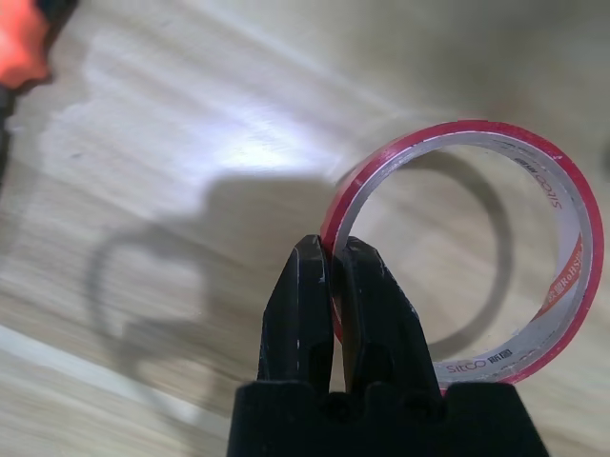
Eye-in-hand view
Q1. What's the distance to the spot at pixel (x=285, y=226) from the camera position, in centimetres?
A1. 14.7cm

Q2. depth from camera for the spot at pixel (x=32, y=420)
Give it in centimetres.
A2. 14.1cm

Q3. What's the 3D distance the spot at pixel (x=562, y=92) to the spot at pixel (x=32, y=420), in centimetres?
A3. 24.8cm

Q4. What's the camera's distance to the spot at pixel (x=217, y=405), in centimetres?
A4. 14.8cm

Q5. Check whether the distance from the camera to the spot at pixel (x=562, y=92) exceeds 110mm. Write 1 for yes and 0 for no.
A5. 1

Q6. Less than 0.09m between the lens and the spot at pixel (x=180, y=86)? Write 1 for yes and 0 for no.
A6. 0

